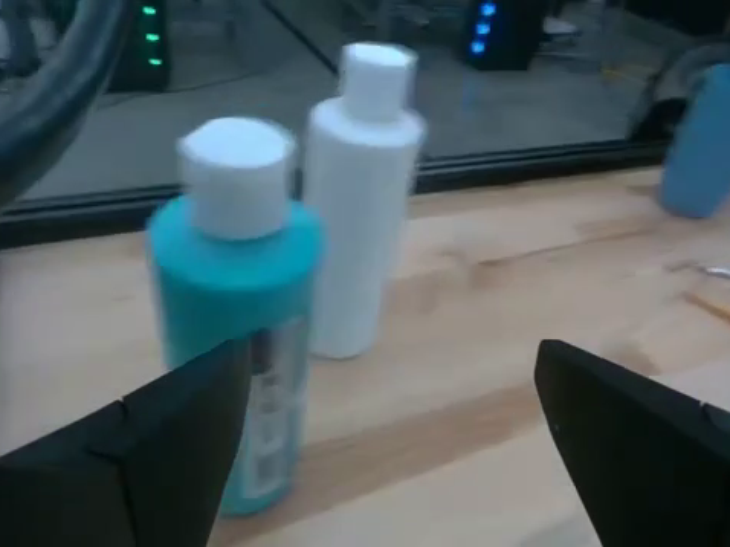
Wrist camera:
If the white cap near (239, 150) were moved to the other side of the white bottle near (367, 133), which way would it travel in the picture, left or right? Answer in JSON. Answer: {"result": "right"}
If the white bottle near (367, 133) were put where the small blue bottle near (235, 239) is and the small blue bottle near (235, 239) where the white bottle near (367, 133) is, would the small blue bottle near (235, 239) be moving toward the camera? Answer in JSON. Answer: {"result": "no"}
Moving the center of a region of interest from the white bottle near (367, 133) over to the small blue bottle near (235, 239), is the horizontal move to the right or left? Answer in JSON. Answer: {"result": "left"}
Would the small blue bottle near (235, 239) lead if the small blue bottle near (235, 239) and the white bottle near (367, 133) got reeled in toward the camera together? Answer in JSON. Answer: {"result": "yes"}
